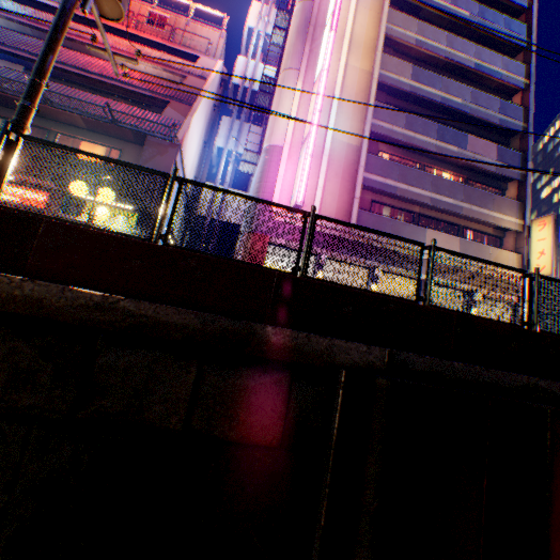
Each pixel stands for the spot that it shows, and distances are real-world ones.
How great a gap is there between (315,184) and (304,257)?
39.5 feet

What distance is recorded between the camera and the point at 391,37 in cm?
1860

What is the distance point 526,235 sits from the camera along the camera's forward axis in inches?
729

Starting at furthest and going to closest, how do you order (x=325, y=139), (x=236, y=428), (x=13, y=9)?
(x=13, y=9) > (x=325, y=139) > (x=236, y=428)

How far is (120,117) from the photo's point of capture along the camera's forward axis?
1447 cm

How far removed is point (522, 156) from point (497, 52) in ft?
27.7

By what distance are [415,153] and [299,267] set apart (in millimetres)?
17524

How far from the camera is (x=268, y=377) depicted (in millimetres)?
4494

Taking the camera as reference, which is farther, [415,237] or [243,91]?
[243,91]

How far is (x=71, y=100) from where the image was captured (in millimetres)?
12918

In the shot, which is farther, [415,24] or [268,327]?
[415,24]

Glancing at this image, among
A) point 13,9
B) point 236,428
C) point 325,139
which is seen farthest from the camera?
point 13,9

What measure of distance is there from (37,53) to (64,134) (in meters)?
4.68

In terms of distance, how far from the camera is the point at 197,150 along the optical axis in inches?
790

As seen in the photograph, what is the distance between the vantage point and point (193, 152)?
1900cm

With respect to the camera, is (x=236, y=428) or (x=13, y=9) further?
(x=13, y=9)

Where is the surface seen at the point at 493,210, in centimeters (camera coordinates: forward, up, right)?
(1853, 393, 1193)

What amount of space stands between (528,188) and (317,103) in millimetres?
13540

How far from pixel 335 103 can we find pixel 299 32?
4508 mm

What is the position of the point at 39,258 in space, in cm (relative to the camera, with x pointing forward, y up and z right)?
(428, 28, -294)

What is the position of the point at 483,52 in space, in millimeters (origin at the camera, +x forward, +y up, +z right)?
(19809, 13969, 12521)

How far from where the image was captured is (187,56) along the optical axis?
856 inches

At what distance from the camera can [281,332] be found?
14.5 ft
